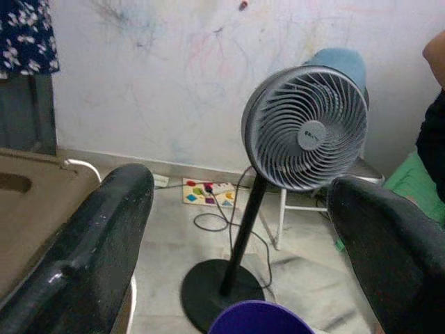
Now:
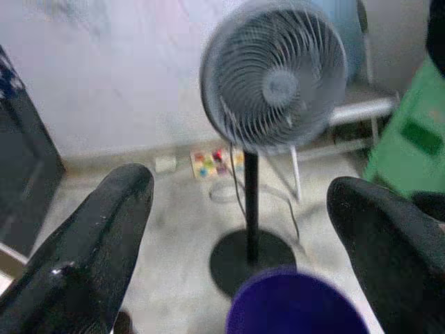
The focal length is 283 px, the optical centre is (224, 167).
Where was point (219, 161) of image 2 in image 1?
[209, 191]
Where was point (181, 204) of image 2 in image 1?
[165, 222]
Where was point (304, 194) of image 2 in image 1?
[282, 244]
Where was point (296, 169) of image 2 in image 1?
[282, 217]
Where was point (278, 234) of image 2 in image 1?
[252, 275]
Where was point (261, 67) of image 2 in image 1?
[301, 114]
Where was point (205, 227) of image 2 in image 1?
[183, 251]
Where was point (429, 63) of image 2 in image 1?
[415, 157]
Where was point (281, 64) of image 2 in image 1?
[317, 117]
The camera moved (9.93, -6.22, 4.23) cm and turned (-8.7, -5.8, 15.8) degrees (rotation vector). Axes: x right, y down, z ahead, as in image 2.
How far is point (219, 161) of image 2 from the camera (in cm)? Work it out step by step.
In image 1: (209, 191)
Lens distortion: small
With the camera's turn undone = (209, 191) rotated by (8.7, 5.8, -15.8) degrees = (239, 148)
Disparity in x = 239 - 219 = 20 px
Pixels from centre = 239 - 224 = 15 px
Depth = (focal length * move right - pixels from centre * move ahead) / disparity = (283 * 9.93 - 15 * 4.23) / 20 = (2810.19 - 63.45) / 20 = 2746.74 / 20 = 137.3 cm
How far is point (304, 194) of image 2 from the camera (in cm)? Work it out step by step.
In image 1: (282, 244)
Lens distortion: small
With the camera's turn undone = (282, 244) rotated by (8.7, 5.8, -15.8) degrees = (324, 179)
Disparity in x = 324 - 304 = 20 px
Pixels from centre = 324 - 224 = 100 px
Depth = (focal length * move right - pixels from centre * move ahead) / disparity = (283 * 9.93 - 100 * 4.23) / 20 = (2810.19 - 423) / 20 = 2387.19 / 20 = 119.4 cm
